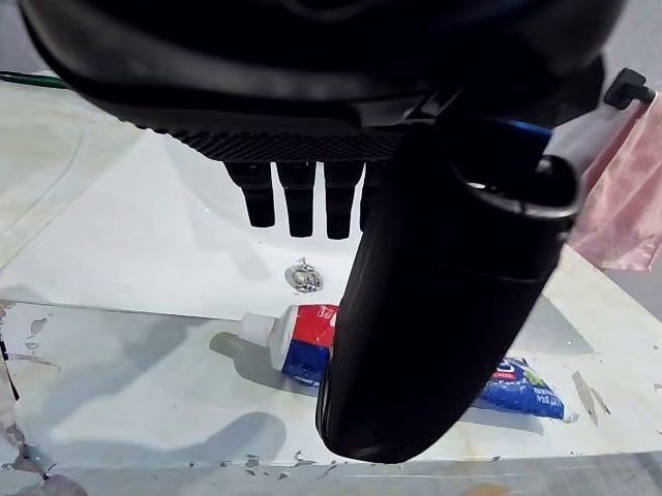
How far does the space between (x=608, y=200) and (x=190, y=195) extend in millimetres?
766

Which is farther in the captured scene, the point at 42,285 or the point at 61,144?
the point at 61,144

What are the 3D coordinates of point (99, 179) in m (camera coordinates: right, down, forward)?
(-0.225, -0.077, 0.294)

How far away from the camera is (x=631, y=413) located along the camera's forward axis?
0.24 metres

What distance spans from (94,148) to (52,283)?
0.22 metres

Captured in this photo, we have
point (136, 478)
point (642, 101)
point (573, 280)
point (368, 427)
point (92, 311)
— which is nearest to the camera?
point (368, 427)

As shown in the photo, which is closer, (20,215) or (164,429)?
(164,429)

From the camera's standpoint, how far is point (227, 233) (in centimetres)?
47.0

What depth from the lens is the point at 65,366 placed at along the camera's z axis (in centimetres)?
15.2

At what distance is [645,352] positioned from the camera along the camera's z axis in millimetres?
316

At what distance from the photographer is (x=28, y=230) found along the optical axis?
0.707 ft

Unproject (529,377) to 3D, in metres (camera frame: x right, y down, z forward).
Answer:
(0.112, 0.070, 0.196)

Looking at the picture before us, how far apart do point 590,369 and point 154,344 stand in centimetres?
32.2

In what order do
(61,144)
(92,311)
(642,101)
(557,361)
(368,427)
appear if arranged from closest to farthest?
(368,427), (92,311), (557,361), (61,144), (642,101)

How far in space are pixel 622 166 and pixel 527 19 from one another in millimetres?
766

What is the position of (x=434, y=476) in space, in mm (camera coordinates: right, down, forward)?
(51, 122, 183)

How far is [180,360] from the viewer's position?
6.67 inches

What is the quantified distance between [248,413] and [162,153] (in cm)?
36.9

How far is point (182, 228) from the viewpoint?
1.345 ft

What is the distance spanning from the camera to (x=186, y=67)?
45 millimetres

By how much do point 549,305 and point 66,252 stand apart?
42.2 centimetres

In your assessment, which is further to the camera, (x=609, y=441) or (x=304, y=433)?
(x=609, y=441)

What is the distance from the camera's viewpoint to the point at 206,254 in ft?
1.39
